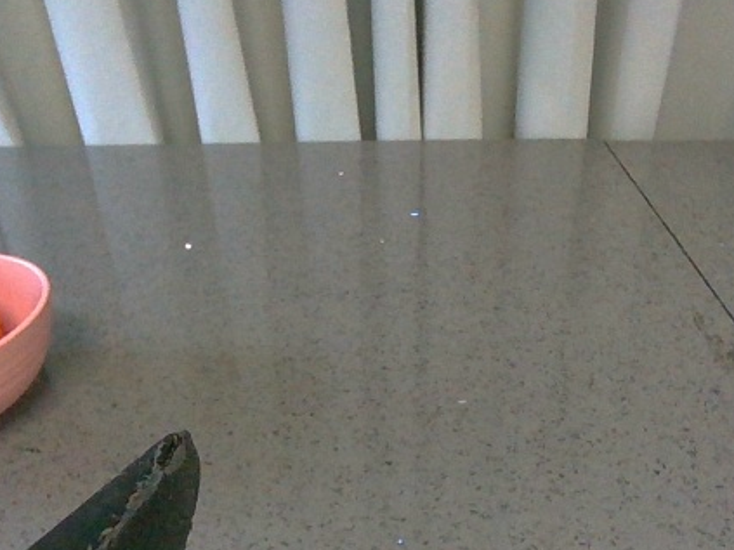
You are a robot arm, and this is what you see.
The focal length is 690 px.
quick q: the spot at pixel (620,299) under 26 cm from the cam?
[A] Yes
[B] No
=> [B] No
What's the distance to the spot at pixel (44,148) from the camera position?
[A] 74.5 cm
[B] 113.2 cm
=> [A] 74.5 cm
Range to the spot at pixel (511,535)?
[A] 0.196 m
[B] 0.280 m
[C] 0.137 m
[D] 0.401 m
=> [B] 0.280 m
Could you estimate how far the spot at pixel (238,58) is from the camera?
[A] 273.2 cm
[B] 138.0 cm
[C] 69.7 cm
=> [C] 69.7 cm
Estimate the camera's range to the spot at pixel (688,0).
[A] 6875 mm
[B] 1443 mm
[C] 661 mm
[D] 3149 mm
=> [C] 661 mm
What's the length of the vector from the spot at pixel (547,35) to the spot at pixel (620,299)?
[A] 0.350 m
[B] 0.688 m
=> [A] 0.350 m
